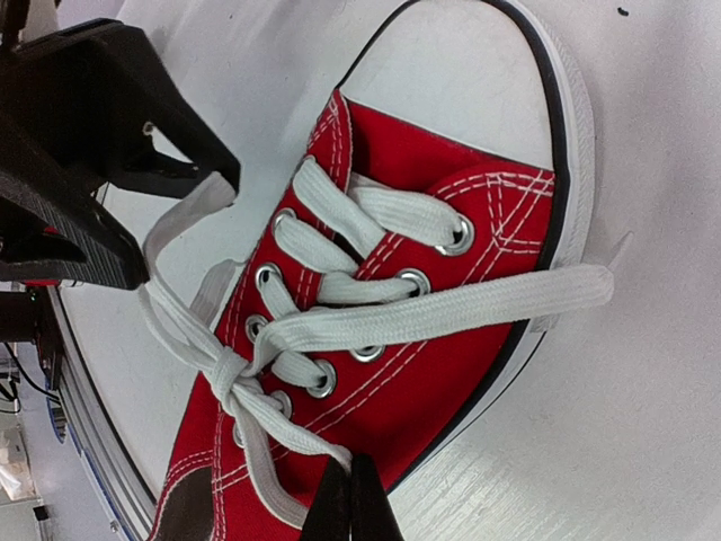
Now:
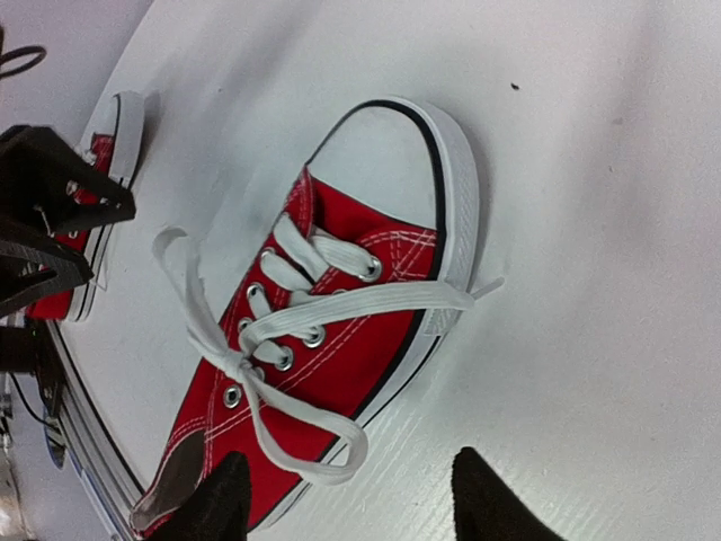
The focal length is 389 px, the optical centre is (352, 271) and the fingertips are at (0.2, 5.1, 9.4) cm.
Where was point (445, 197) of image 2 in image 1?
[564, 119]
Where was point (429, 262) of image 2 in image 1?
[546, 221]
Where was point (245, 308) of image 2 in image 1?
[254, 301]
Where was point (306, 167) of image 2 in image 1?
[339, 89]
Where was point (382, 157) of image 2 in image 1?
[463, 65]
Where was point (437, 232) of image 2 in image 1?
[555, 175]
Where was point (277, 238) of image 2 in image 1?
[299, 194]
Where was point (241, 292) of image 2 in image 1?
[247, 278]
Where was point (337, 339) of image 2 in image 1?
[406, 349]
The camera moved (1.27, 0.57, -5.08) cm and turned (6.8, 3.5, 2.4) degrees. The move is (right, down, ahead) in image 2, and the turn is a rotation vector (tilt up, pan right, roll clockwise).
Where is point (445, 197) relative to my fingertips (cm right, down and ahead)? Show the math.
Match in image 1: (564, 119)
Lens distortion: too large to triangulate
Depth ≈ 13.6 cm
Right of the camera ≈ 3.4 cm
Down from the camera ≈ -2.7 cm
Offset = (right, down, depth) − fingertips = (3.4, -2.7, 13.6) − (0.2, 5.1, 9.4) = (3.2, -7.8, 4.2) cm
Between the fingers? no
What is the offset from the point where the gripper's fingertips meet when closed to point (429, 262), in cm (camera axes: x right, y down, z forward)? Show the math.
Match in image 1: (546, 221)
Lens distortion: too large to triangulate
Depth ≈ 13.7 cm
Right of the camera = (x − centre x) × depth ÷ focal length = (429 − 352) × 13.7 ÷ 389 = 2.7 cm
Down from the camera = (y − centre y) × depth ÷ focal length = (262 − 271) × 13.7 ÷ 389 = -0.3 cm
Offset = (right, down, depth) − fingertips = (2.7, -0.3, 13.7) − (0.2, 5.1, 9.4) = (2.5, -5.4, 4.3) cm
Between the fingers? no
